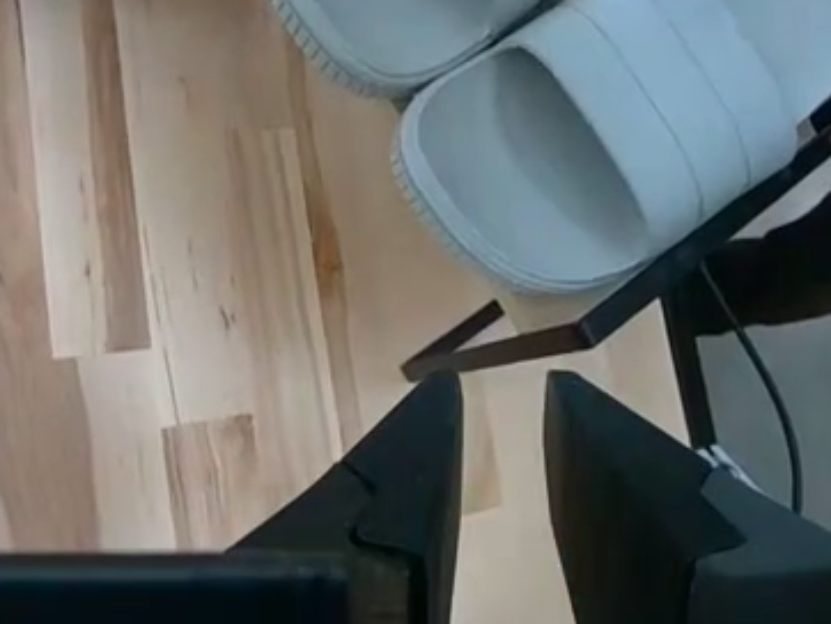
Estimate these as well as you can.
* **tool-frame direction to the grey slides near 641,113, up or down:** up
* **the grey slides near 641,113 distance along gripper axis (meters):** 0.160
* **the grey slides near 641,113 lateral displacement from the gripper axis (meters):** right 0.055
